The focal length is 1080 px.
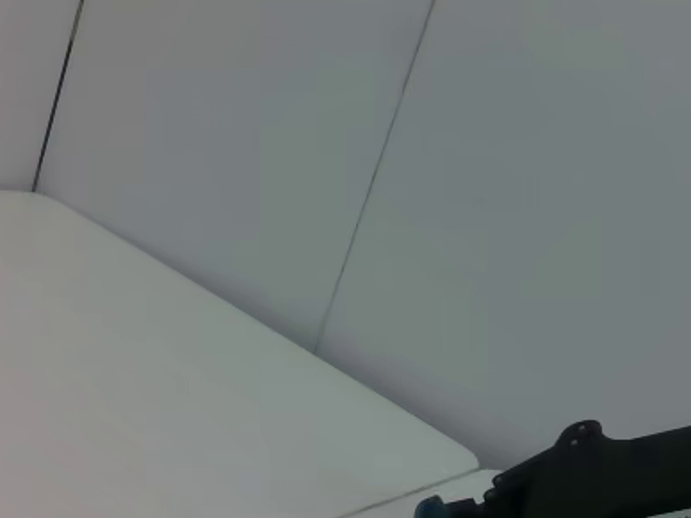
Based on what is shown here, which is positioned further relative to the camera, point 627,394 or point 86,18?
point 86,18

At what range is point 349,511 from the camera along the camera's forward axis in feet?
2.344

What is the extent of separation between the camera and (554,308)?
87.0 centimetres

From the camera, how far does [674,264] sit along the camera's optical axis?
81.5 cm

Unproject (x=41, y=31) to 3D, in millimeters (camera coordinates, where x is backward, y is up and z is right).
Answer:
(-1121, 232, -309)

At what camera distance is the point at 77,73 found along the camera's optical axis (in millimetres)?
1158

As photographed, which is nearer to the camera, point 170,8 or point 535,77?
point 535,77

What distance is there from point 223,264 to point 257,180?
91 mm

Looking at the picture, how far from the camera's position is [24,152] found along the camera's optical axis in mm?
1163

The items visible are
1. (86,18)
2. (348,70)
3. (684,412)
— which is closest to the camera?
(684,412)

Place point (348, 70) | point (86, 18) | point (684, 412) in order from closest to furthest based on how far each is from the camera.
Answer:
point (684, 412) < point (348, 70) < point (86, 18)

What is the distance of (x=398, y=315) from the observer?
3.128ft

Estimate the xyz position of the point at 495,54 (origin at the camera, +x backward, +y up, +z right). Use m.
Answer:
(-0.896, 0.169, 0.124)

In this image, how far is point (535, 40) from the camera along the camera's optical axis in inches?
34.48

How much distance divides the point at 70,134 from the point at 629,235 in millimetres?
620

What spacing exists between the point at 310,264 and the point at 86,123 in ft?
1.047

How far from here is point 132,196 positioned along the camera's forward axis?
1122mm

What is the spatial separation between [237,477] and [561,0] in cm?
45.1

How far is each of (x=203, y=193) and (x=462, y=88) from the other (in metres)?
0.297

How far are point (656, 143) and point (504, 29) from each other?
0.161 m

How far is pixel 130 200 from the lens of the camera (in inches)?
44.24

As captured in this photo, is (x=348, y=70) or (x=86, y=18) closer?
(x=348, y=70)

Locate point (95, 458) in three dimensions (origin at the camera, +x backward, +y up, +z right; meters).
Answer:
(-0.673, -0.124, -0.154)
